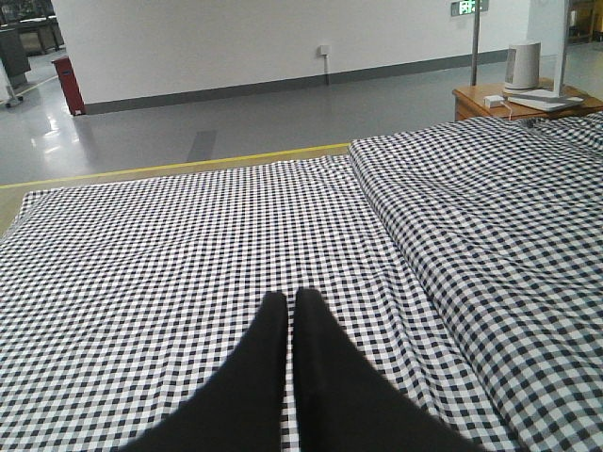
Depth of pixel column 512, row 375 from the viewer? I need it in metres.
Its depth is about 0.575 m.
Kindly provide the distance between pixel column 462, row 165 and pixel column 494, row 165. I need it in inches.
My estimate is 2.9 in.
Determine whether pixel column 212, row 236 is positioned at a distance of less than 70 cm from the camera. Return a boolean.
false
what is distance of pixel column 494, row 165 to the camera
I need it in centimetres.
Somewhere near 108.8 cm.
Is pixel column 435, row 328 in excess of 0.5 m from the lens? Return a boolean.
true
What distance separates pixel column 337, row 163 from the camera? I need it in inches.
It's roughly 56.5 in from the lens.
